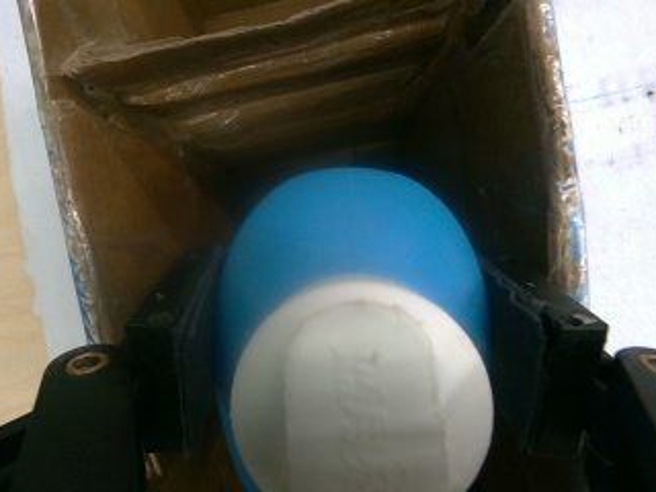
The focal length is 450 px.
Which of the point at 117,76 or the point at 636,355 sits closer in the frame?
the point at 636,355

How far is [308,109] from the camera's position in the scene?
163 mm

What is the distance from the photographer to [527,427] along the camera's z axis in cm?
7.9

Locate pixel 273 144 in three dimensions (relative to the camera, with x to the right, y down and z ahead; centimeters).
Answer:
(-2.5, -4.6, 20.1)

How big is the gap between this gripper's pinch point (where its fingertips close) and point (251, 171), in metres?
0.141

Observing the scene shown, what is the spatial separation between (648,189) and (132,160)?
269 mm

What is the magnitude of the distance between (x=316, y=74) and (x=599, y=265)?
0.684ft

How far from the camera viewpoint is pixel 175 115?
0.140 meters

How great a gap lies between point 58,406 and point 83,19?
97 mm

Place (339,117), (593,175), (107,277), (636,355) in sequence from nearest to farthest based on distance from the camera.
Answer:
(636,355) → (107,277) → (339,117) → (593,175)

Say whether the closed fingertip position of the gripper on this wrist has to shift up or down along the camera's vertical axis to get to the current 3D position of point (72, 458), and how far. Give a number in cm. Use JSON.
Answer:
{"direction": "down", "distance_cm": 1.7}

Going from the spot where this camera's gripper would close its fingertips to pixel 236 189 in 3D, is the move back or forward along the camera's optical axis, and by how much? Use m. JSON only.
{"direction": "forward", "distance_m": 0.118}

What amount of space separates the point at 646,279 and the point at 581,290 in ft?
0.743

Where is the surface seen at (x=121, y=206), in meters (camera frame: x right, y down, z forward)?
(-0.053, -0.010, 0.110)

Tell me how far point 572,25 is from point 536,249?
0.235m

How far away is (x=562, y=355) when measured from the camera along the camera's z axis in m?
0.072

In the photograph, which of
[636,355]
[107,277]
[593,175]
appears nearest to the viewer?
[636,355]

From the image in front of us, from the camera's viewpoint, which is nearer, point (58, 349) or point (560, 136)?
point (560, 136)

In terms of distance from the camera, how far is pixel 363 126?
0.199 metres

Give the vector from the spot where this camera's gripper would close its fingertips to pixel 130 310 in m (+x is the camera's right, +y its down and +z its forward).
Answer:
(-0.048, 0.007, -0.014)

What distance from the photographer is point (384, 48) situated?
12.3 centimetres

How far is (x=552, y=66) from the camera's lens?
8.7 centimetres

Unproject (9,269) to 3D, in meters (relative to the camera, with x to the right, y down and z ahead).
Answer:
(-0.207, 0.015, 0.275)

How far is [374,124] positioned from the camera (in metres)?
0.199

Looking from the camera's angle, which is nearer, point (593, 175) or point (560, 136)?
point (560, 136)

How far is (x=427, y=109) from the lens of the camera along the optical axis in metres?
0.164

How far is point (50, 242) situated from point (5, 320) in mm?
66
